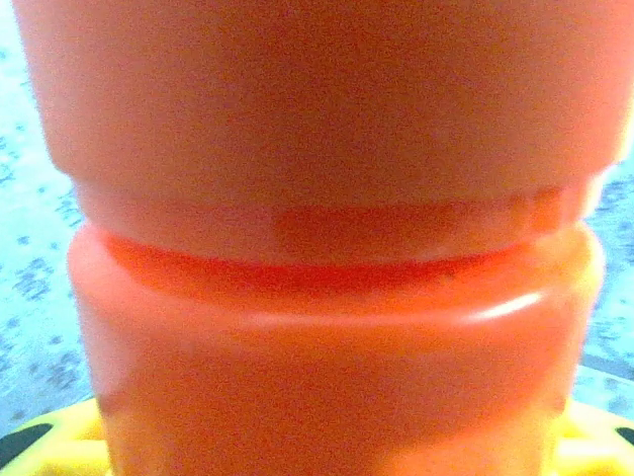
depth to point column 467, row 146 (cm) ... 4.0
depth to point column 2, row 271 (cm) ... 40.8
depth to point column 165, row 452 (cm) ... 5.1
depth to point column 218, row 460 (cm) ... 4.9
